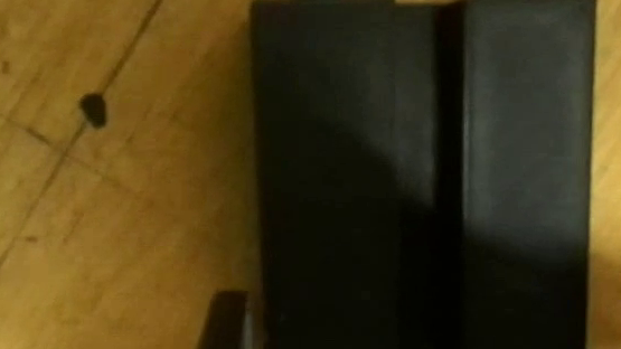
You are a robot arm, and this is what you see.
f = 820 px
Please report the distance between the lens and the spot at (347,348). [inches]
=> 6.2 in
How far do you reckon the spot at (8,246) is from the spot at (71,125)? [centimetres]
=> 2.7 cm
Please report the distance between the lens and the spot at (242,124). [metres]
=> 0.163 m
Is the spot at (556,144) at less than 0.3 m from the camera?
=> Yes
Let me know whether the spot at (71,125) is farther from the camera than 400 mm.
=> No
